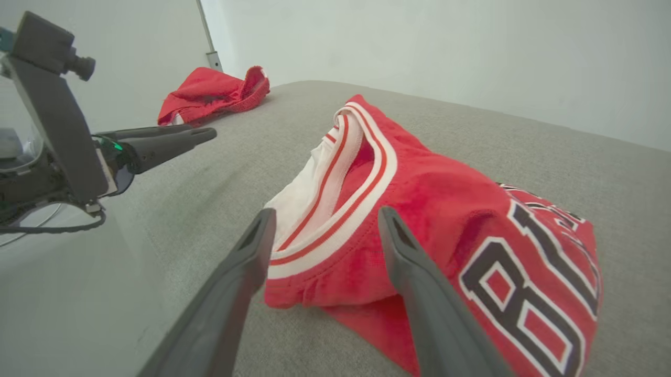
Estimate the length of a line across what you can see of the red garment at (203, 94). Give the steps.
True span: about 17.7 cm
Endpoints: (161, 108), (265, 75)
Span in pixels = sqrt((265 - 161)^2 + (108 - 75)^2) = 109 px
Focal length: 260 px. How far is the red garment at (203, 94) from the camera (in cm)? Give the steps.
Distance from the camera = focal length * true span / span in pixels = 260 * 17.7 / 109 = 42.2 cm
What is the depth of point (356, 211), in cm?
15.2
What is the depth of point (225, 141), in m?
0.345
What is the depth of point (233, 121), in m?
0.391
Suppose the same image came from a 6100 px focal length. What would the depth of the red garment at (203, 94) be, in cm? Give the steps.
Distance from the camera = focal length * true span / span in pixels = 6100 * 17.7 / 109 = 990.6 cm
